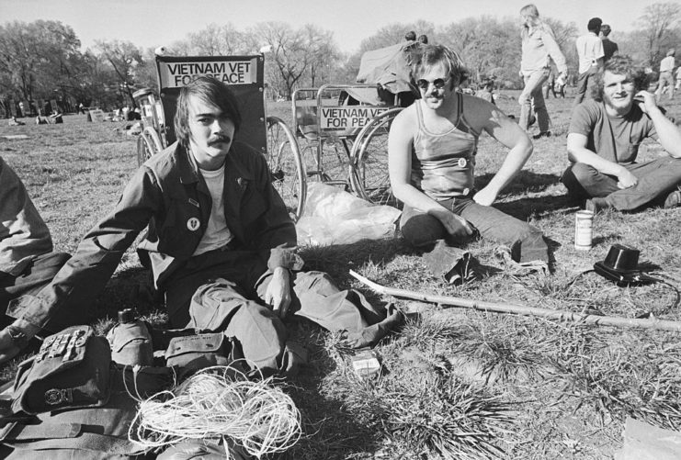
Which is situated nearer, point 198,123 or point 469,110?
point 198,123

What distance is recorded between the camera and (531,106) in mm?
7766

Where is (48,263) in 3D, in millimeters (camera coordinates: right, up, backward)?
(-1553, -176, -2559)

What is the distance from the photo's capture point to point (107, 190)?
6.12 m

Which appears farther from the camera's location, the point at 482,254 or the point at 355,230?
the point at 355,230

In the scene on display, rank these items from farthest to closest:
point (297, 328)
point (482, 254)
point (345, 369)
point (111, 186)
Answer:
point (111, 186), point (482, 254), point (297, 328), point (345, 369)

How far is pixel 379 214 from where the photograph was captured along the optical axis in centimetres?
386

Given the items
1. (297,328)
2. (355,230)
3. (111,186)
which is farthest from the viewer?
(111,186)

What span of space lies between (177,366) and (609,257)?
2.30 metres

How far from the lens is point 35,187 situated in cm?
635

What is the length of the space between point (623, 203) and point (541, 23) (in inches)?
188

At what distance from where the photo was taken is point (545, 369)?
6.26 feet

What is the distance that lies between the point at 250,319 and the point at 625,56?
3.53m

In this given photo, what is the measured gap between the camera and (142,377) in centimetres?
164

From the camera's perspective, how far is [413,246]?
3.30 m

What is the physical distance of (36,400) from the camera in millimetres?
1391

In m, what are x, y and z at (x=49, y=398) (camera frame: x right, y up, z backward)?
(-0.84, -0.49, -1.39)

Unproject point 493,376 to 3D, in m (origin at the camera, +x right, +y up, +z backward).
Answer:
(0.61, -0.59, -1.92)

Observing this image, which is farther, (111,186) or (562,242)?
(111,186)

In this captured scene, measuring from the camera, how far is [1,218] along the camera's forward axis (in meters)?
2.61

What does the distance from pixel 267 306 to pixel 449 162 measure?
1.76 meters

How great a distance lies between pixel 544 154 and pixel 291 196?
356 cm

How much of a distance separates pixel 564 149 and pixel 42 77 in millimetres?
65239
